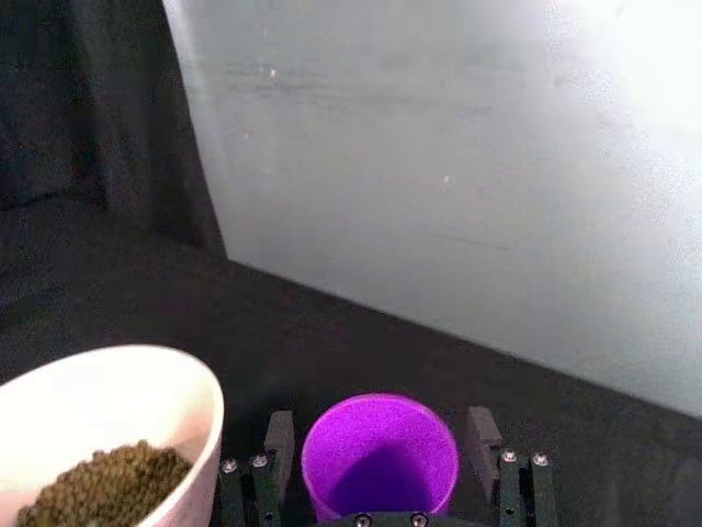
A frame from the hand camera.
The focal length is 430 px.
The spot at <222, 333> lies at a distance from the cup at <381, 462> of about 22.5 centimetres.
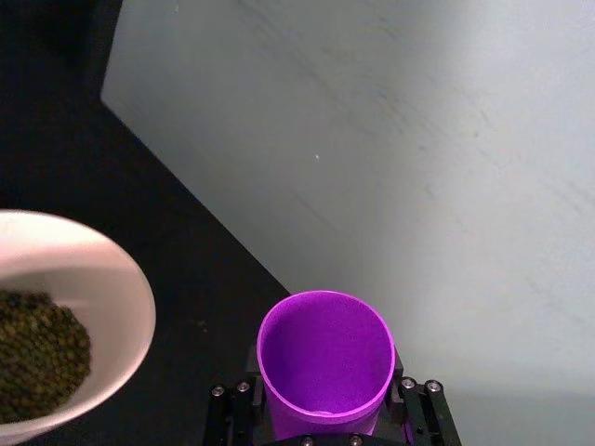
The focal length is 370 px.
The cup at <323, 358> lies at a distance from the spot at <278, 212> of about 60.4 centimetres.
